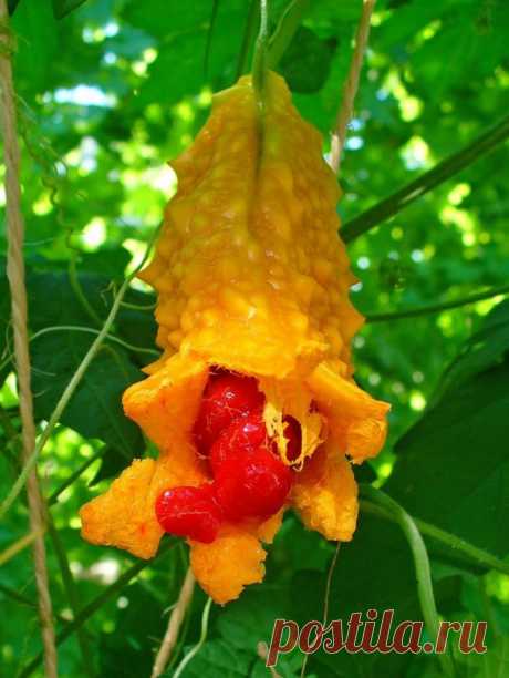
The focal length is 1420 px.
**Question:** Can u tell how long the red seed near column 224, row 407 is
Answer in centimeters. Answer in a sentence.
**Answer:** The longest measurement of the red seed near column 224, row 407 is around 1.7 centimeters.

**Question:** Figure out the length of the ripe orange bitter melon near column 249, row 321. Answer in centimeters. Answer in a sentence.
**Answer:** Measured along its longest side, the ripe orange bitter melon near column 249, row 321 is about 11.1 centimeters.

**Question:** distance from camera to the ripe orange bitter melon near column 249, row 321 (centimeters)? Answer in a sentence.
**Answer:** In camera coordinates, the ripe orange bitter melon near column 249, row 321 has a depth of 28.9 centimeters.

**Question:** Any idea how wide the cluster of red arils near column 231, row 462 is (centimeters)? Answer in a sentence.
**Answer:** To fit around the cluster of red arils near column 231, row 462, the fingers should spread 2.1 centimeters.

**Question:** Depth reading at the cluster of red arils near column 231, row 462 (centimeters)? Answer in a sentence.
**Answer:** In camera coordinates, the cluster of red arils near column 231, row 462 has a depth of 28.8 centimeters.

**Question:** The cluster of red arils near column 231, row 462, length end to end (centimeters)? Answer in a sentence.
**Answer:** The overall length of the cluster of red arils near column 231, row 462 works out to 3.4 centimeters.

